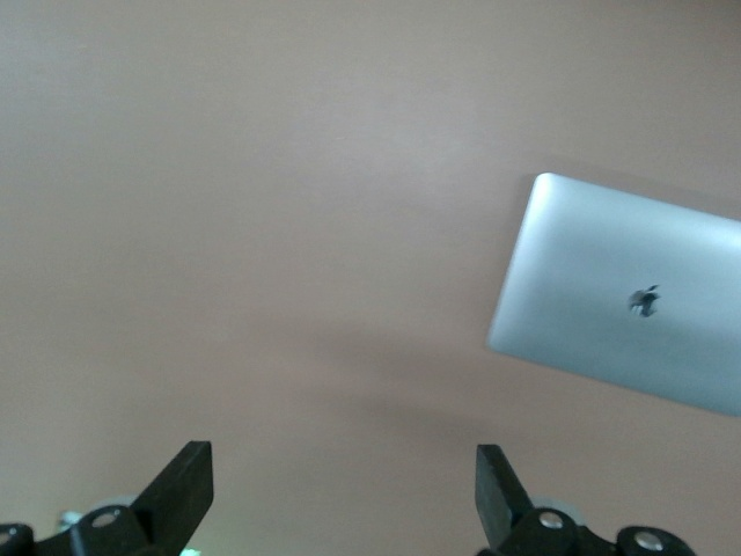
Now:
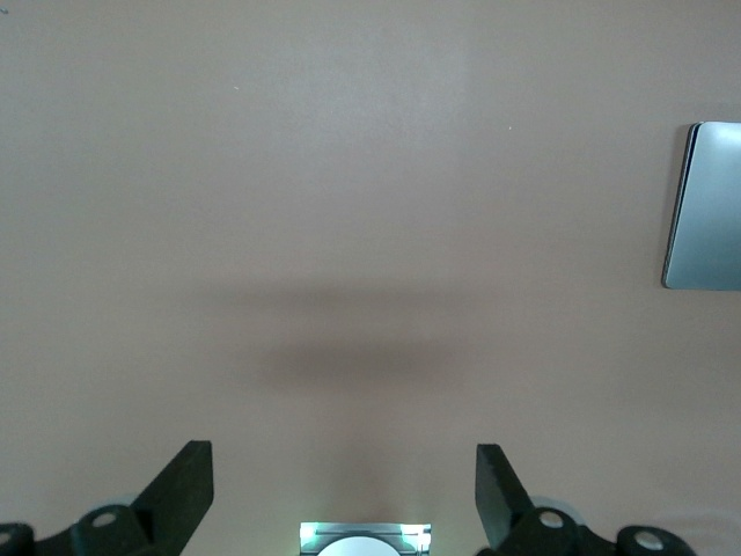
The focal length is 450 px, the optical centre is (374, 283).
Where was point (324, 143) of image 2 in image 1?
[153, 116]
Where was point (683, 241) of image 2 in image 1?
[514, 301]
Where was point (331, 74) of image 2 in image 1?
[171, 51]
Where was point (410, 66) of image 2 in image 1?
[248, 57]
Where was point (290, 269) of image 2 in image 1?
[99, 235]
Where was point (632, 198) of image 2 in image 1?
[463, 241]
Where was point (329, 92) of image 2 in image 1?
[166, 68]
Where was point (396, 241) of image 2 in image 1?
[206, 230]
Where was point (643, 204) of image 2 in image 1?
[474, 250]
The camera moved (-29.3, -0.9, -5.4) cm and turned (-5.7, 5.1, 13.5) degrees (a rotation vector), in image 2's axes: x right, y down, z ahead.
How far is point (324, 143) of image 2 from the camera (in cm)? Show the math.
In image 1: (153, 116)
Lens distortion: small
With the camera's turn undone = (153, 116) rotated by (5.7, -5.1, -13.5) degrees = (49, 120)
Disparity in x = 49 − 324 = -275 px
Pixels from centre = 49 − 374 = -325 px
Depth = (focal length × move right − pixels from centre × move ahead) ÷ disparity = (450 × (-29.3) − (-325) × (-5.4)) ÷ (-275) = (-13185 − 1755) ÷ (-275) = -14940 ÷ (-275) = 54.3 cm
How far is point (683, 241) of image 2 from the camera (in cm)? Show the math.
In image 1: (514, 301)
Lens distortion: small
With the camera's turn undone = (514, 301) rotated by (5.7, -5.1, -13.5) degrees = (467, 229)
Disparity in x = 467 − 683 = -216 px
Pixels from centre = 467 − 374 = 93 px
Depth = (focal length × move right − pixels from centre × move ahead) ÷ disparity = (450 × (-29.3) − 93 × (-5.4)) ÷ (-216) = (-13185 − (-502.2)) ÷ (-216) = -12682.8 ÷ (-216) = 58.7 cm
